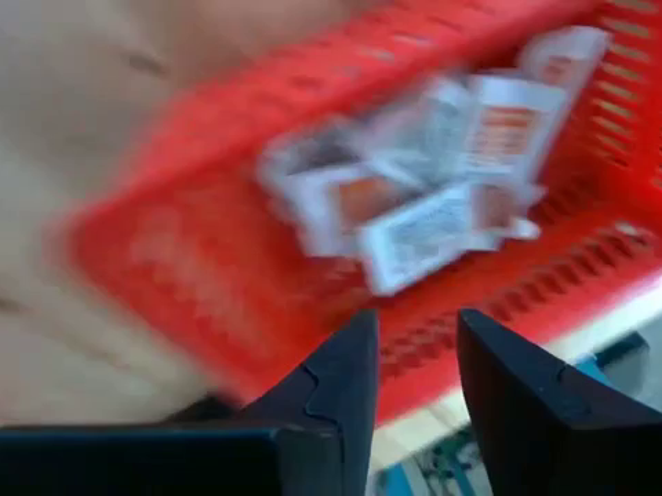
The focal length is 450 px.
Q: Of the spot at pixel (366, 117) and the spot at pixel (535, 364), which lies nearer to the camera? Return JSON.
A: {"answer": "spot at pixel (535, 364)"}
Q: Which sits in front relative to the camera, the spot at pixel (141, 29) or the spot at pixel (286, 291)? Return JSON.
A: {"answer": "spot at pixel (141, 29)"}
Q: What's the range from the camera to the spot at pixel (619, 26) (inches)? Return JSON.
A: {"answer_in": 4.8}
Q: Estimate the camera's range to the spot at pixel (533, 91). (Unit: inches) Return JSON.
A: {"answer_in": 4.9}
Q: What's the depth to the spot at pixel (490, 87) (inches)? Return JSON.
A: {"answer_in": 4.8}
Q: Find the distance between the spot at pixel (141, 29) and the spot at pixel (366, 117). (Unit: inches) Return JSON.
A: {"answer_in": 2.2}
